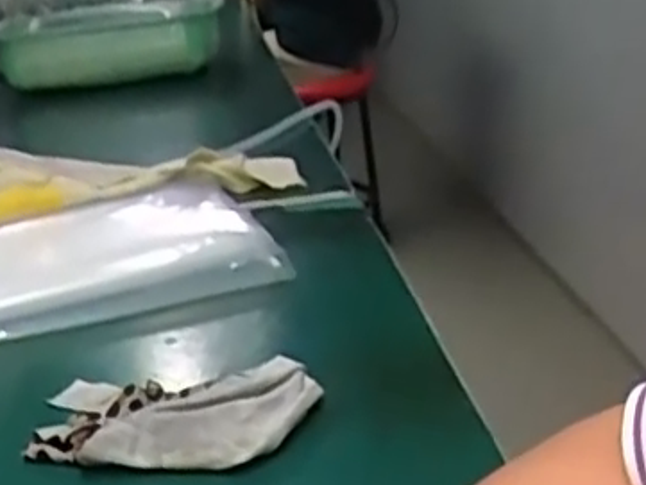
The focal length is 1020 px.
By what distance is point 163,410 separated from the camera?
45.6 cm

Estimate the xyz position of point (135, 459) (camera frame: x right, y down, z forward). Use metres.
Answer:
(-0.083, 0.096, 0.444)

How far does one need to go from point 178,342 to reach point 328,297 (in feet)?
0.306

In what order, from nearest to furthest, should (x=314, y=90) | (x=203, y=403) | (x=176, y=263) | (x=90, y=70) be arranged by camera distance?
(x=203, y=403) → (x=176, y=263) → (x=90, y=70) → (x=314, y=90)

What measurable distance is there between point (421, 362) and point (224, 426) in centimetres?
11.7

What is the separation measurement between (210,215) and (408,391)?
9.38 inches

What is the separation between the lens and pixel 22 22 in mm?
1503

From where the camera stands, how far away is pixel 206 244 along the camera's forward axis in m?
0.652

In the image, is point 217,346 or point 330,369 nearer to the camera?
point 330,369

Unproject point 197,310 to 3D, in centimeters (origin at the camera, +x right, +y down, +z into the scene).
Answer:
(-7.5, 4.1, 60.6)

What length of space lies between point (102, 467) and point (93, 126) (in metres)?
0.979

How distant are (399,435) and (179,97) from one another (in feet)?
2.865

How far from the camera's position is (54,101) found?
4.418ft

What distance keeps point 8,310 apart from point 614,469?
39.0 cm

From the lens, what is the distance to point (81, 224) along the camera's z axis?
0.688m

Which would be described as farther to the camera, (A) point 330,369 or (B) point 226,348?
(B) point 226,348

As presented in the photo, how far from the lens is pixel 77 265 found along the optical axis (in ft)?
2.052

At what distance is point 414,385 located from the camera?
19.95 inches

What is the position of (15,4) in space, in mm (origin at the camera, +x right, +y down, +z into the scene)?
(-457, -355, 1486)

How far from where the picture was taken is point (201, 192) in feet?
2.419

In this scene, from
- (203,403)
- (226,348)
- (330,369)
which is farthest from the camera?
(226,348)

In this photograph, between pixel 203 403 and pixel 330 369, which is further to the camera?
pixel 330 369

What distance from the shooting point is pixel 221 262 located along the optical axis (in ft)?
2.111
